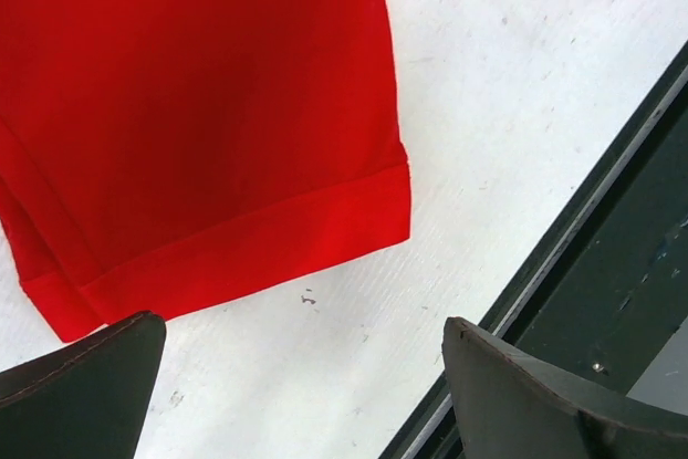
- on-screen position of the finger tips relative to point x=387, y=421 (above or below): Above.
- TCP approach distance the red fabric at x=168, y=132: 8.3 cm.
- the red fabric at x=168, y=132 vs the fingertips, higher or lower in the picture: Higher.
